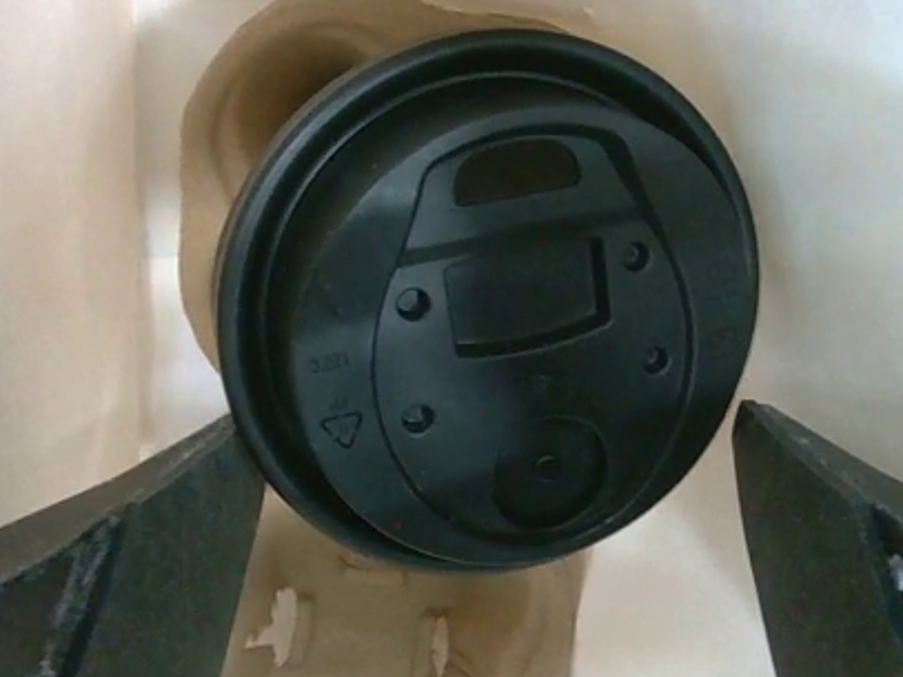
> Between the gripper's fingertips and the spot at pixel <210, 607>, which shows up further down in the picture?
The spot at pixel <210, 607>.
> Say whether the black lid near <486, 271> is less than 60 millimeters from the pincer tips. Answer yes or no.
Yes.
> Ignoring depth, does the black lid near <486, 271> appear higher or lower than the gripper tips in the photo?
Higher.
